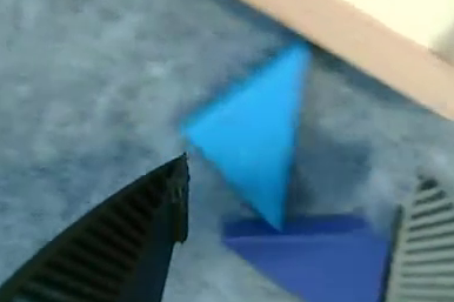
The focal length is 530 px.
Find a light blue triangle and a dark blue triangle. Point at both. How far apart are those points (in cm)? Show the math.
Light blue triangle: at (256, 136), depth ≈ 12.7 cm
Dark blue triangle: at (319, 260), depth ≈ 13.8 cm
Offset across the image ≈ 3.7 cm
Depth offset = 13.8 - 12.7 = 1.1 cm
Distance = sqrt(offset across the image^2 + depth offset^2) = sqrt(3.7^2 + 1.1^2) = 3.9 cm
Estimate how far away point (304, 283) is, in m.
0.142
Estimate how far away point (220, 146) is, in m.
0.129
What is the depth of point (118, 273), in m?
0.094
